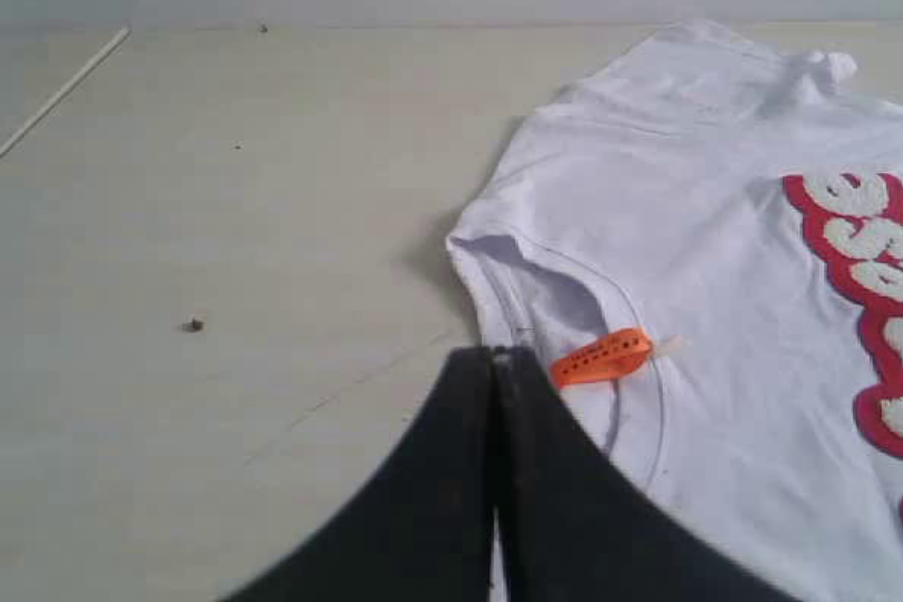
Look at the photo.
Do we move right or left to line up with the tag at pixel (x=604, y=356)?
right
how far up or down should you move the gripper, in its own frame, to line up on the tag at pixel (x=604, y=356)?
down: 0.11 m
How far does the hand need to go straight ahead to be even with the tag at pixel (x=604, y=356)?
approx. 0.18 m
